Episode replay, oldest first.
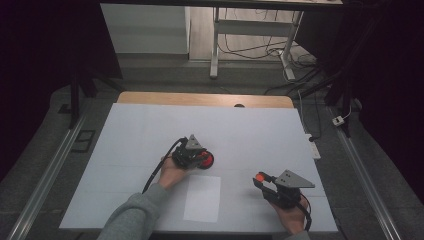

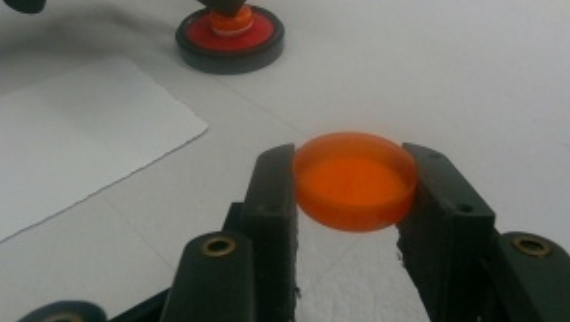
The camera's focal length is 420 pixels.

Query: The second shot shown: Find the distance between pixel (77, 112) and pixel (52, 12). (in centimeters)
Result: 13.1 centimeters
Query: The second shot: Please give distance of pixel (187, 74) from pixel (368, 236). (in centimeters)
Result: 15.1 centimeters
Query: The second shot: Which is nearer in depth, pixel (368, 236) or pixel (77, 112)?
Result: pixel (368, 236)
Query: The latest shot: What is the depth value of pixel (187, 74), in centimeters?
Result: 25.6 centimeters
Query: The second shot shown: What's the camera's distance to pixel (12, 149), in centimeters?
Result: 21.2 centimeters
